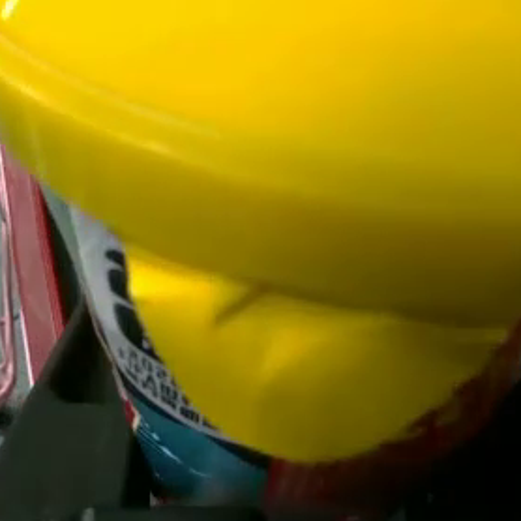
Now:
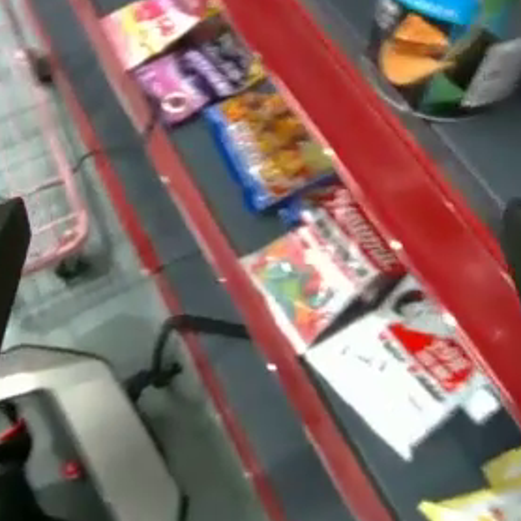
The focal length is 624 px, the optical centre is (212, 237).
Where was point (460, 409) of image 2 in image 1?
out of view
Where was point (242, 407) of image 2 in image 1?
out of view
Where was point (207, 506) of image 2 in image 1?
out of view
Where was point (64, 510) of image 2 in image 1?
out of view
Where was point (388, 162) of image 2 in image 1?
out of view
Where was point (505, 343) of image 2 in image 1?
out of view
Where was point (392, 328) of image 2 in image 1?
out of view
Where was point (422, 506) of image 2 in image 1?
out of view
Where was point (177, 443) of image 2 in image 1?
out of view
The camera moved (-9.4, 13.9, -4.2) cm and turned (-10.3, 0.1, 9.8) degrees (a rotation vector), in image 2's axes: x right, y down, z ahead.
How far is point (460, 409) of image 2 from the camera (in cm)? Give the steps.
Same point in image 1: out of view, so can't triangulate
Depth ≈ 61.6 cm
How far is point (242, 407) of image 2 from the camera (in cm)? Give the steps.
Same point in image 1: out of view, so can't triangulate
Depth ≈ 103.1 cm
